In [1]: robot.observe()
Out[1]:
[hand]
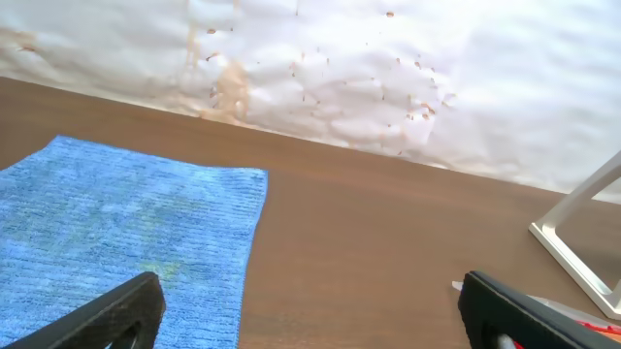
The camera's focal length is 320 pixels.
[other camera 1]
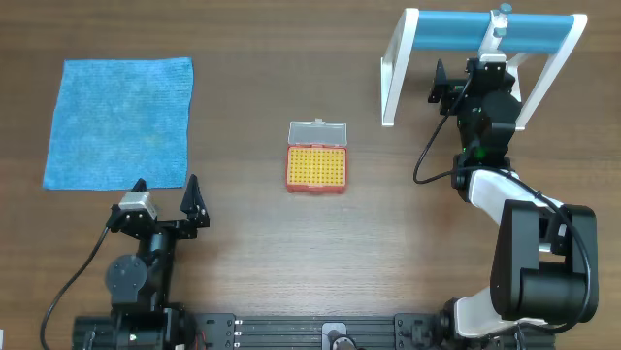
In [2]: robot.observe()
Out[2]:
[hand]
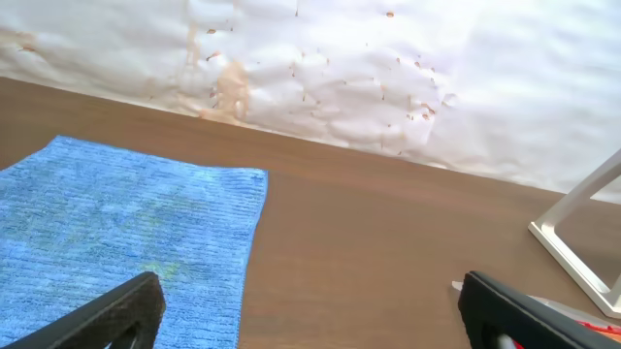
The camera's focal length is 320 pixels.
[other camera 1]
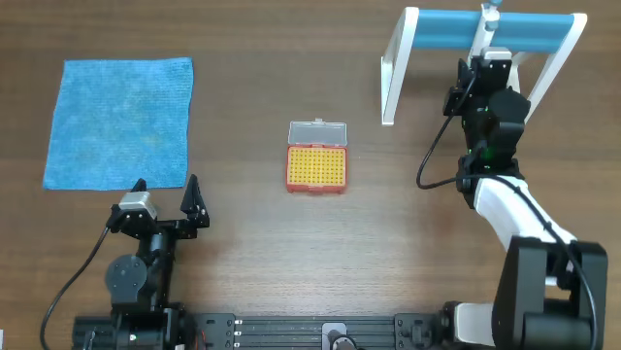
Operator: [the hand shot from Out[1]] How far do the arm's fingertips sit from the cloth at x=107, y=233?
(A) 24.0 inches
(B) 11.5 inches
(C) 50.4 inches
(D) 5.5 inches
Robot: B
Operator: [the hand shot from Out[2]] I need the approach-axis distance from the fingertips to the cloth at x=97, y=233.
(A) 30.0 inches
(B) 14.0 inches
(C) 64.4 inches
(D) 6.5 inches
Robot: D
